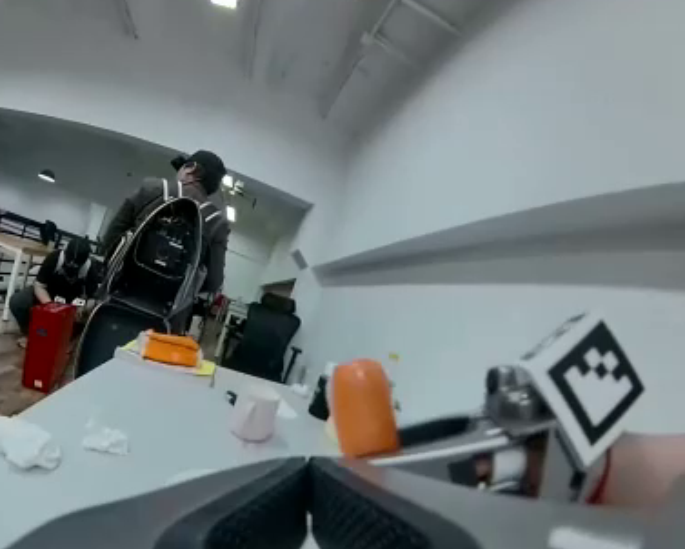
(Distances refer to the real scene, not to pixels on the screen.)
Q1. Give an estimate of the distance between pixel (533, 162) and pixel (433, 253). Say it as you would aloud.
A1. Sixty-three centimetres

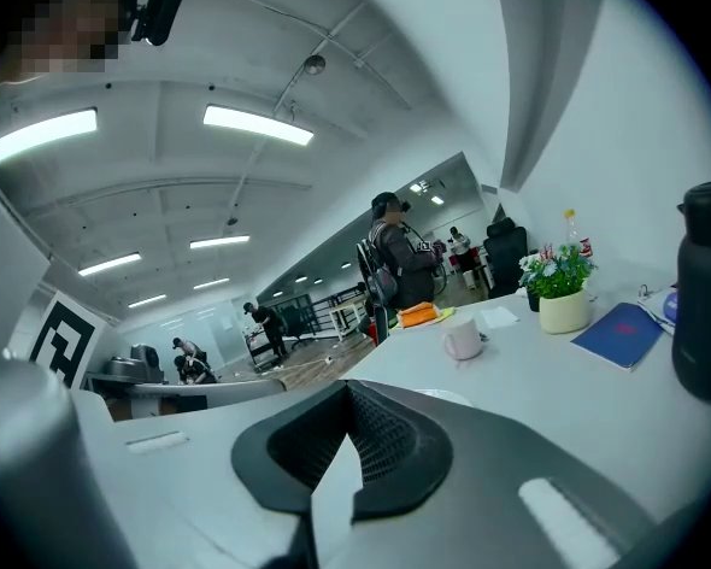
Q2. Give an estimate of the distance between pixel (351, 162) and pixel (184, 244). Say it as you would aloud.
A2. Three hundred ninety-five centimetres

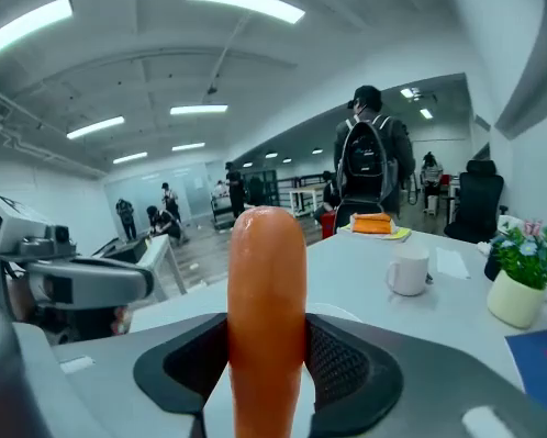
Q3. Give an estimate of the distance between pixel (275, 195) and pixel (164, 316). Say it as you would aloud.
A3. Four hundred sixty-seven centimetres

